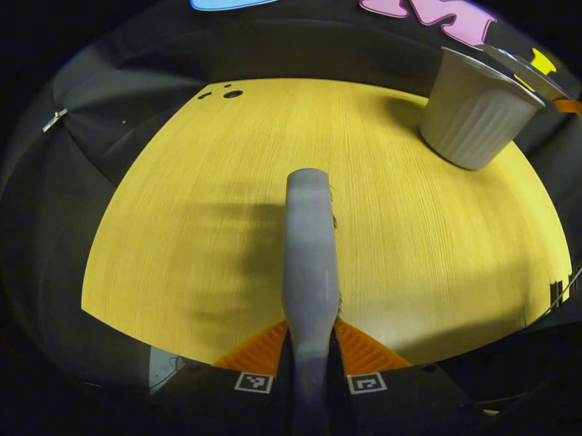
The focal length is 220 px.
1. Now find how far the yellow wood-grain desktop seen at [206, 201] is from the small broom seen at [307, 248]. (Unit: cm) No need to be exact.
23
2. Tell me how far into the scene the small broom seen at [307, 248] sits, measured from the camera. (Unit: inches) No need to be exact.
5
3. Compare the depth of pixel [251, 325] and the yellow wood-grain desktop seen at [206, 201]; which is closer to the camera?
pixel [251, 325]
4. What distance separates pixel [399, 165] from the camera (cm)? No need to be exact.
32
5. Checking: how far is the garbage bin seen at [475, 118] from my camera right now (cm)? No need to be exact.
21
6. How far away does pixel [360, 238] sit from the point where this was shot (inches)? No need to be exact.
10
